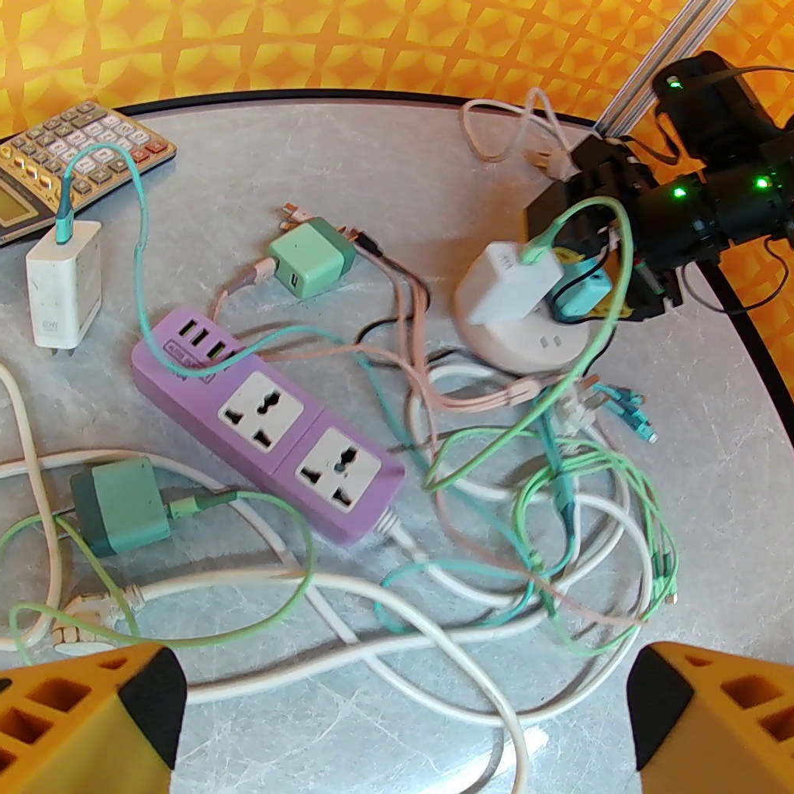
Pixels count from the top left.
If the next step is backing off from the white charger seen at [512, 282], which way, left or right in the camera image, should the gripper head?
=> Left
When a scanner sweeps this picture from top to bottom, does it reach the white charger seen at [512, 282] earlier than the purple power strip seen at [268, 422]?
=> Yes
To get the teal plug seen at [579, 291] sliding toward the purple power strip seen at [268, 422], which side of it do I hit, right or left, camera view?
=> Right
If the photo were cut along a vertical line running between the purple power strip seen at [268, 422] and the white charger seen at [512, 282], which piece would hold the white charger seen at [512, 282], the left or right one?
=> Right
